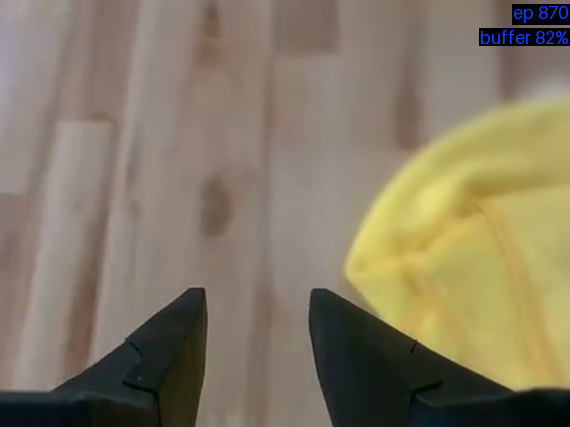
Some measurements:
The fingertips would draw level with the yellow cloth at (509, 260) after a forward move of 3 inches.
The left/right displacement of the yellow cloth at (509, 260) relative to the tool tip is 4 inches to the right.
